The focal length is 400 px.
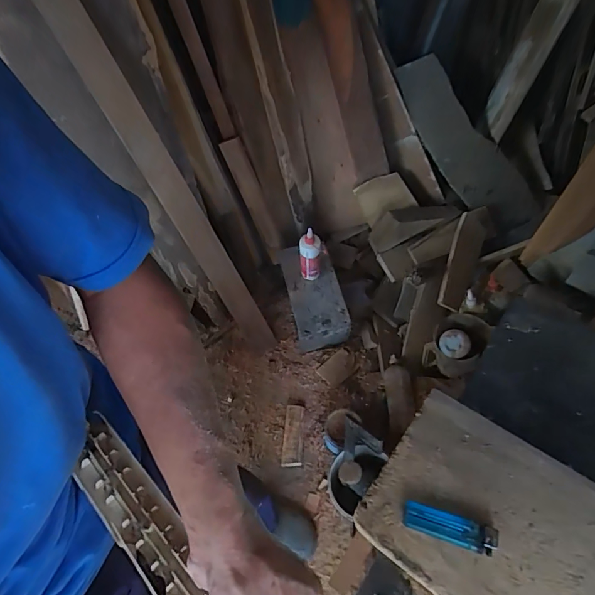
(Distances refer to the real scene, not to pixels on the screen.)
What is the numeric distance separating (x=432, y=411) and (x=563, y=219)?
1.06m

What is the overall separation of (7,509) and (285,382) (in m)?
1.21

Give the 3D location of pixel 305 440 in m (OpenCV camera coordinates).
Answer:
(0.026, 0.468, 1.310)

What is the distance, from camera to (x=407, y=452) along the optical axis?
1.385 ft

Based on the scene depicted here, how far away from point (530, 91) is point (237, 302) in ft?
4.28

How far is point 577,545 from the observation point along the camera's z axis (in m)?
0.36

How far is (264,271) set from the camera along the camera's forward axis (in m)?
1.74

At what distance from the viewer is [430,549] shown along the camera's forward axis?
364 mm

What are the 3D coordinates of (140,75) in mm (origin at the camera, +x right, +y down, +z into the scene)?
(-471, -666, 1201)

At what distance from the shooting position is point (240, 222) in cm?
173.5

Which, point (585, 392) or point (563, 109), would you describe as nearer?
point (585, 392)

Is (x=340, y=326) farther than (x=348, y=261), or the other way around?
(x=348, y=261)

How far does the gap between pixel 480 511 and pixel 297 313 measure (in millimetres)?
1074

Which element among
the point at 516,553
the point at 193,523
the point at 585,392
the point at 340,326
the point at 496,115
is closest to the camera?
the point at 193,523

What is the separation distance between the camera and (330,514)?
1.17 metres

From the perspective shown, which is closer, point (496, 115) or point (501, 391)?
point (501, 391)

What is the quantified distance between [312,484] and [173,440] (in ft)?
3.42

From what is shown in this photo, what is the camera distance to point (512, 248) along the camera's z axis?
1.50m

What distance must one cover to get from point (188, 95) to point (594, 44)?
1.40 metres

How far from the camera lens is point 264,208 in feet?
5.69

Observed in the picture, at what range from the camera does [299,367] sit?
1.48 m

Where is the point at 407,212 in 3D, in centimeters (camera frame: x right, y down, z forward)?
(44.6, -34.4, 162.3)

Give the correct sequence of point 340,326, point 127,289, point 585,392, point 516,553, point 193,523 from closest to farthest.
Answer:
point 193,523 → point 127,289 → point 516,553 → point 585,392 → point 340,326
